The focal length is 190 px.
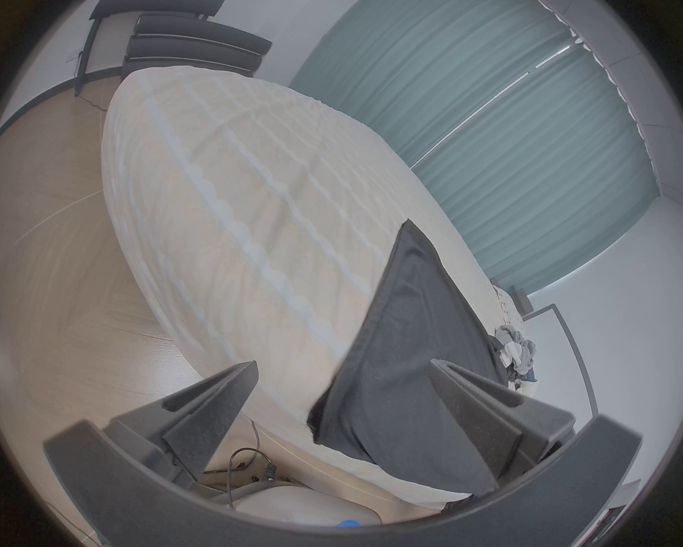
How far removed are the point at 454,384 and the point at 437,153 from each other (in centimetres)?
176.9

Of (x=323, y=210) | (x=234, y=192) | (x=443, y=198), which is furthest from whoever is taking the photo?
(x=443, y=198)

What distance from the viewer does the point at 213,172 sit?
5.77 inches

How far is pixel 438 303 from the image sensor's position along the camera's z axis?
328 millimetres

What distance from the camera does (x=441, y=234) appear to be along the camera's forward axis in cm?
67.3

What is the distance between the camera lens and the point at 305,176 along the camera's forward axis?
0.24 metres

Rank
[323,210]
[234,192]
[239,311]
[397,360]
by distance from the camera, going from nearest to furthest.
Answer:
[239,311]
[234,192]
[397,360]
[323,210]

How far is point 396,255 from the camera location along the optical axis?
0.30m

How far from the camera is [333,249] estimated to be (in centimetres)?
21.0

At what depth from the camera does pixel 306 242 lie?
0.19 meters

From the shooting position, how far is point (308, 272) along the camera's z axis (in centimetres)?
17.1

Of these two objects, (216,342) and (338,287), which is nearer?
(216,342)

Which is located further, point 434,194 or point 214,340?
point 434,194

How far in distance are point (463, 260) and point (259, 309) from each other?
91.4 cm

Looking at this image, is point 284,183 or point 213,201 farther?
point 284,183

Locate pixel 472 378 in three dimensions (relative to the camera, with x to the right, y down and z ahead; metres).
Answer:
(0.054, 0.043, 0.060)

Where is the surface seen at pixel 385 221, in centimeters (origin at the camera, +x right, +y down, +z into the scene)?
(8.4, -9.9, 34.5)

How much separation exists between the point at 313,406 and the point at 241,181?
0.725 feet

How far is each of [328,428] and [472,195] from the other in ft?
5.92

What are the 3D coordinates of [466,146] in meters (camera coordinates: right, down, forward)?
(1.011, -1.025, 1.146)

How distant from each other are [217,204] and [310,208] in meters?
0.11

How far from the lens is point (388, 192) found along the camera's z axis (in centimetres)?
45.4

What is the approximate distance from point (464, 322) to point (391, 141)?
5.355 ft
